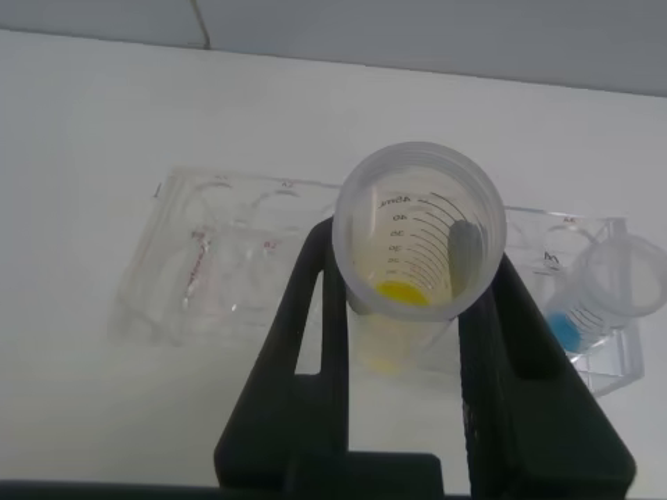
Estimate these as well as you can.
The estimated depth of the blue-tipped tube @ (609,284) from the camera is 15.8 cm.
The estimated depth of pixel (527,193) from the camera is 31.8 cm.
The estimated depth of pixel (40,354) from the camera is 28.7 cm.
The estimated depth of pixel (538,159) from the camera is 33.1 cm.
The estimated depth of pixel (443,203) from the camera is 10.9 cm.
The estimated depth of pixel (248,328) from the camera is 28.4 cm.
